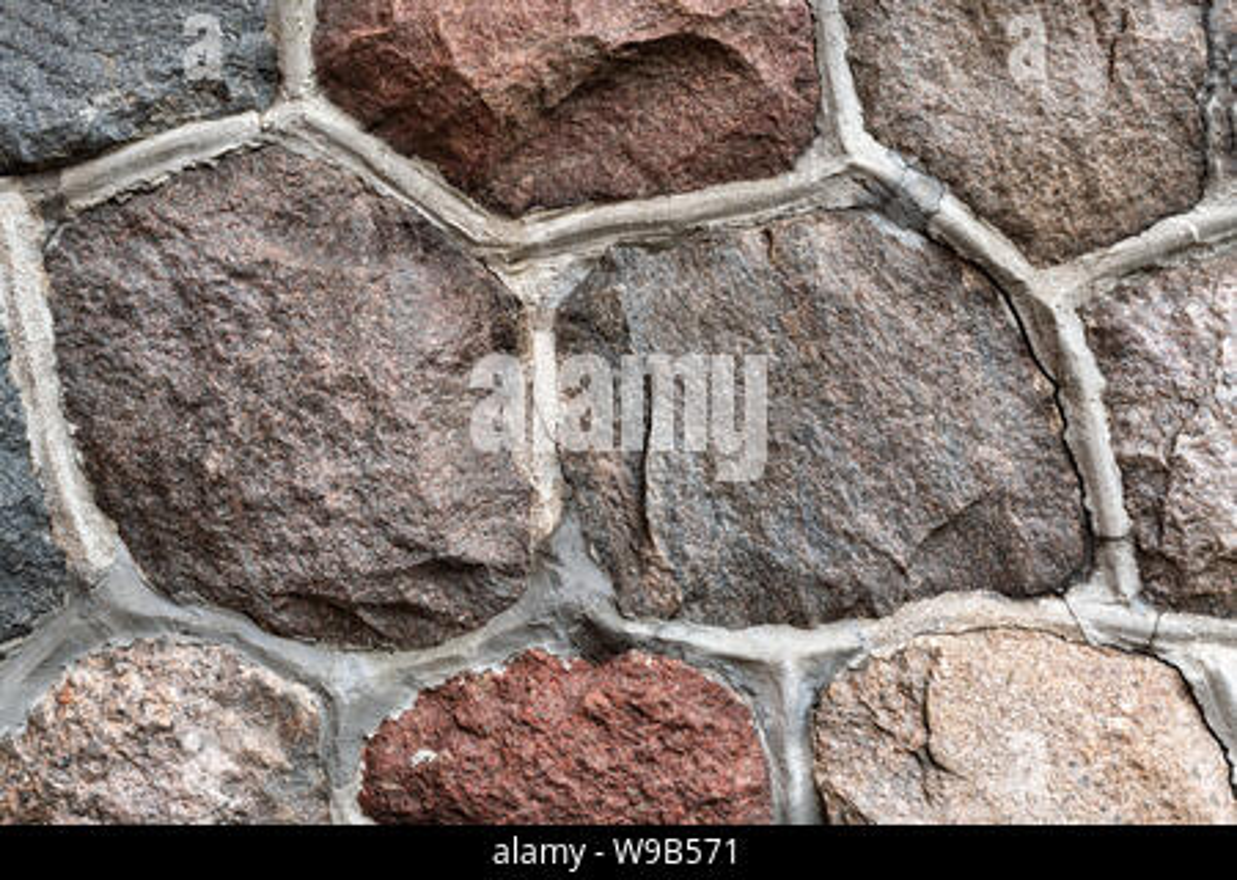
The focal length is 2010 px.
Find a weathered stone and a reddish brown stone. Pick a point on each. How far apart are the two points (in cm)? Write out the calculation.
Weathered stone: pixel (845, 430), depth ~ 115.3 cm
Reddish brown stone: pixel (290, 402), depth ~ 113.3 cm
Offset across the image ~ 31.5 cm
Depth offset = 115.3 - 113.3 = 2.0 cm
Straight-line distance = sqrt(offset across the image**2 + depth offset**2) = sqrt(31.5**2 + 2.0**2) = 31.6 cm
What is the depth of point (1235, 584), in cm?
115.8
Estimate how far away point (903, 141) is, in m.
1.164
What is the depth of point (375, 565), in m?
1.142
